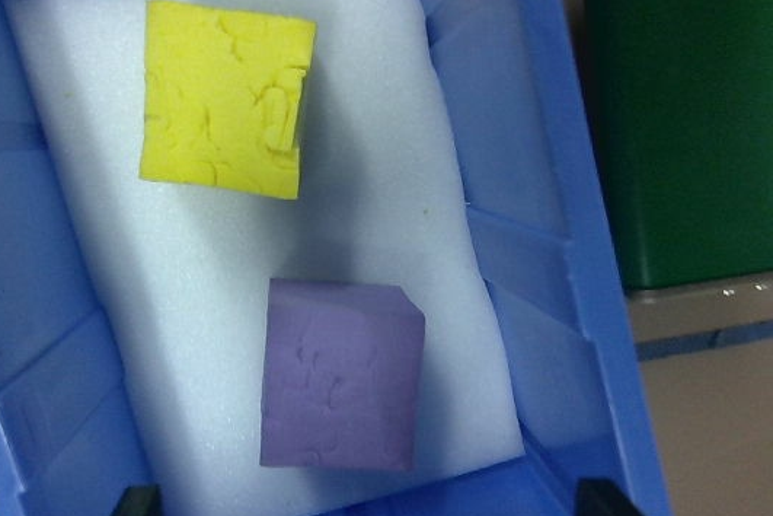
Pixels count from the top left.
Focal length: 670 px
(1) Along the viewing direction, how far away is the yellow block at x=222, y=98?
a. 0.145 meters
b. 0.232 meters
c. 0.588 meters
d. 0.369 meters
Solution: b. 0.232 meters
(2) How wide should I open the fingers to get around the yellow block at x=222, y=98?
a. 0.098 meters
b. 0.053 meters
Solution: b. 0.053 meters
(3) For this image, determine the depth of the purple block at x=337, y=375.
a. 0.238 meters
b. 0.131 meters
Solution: a. 0.238 meters
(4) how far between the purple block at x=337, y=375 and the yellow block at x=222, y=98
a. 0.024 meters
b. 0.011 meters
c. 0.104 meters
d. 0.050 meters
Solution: c. 0.104 meters
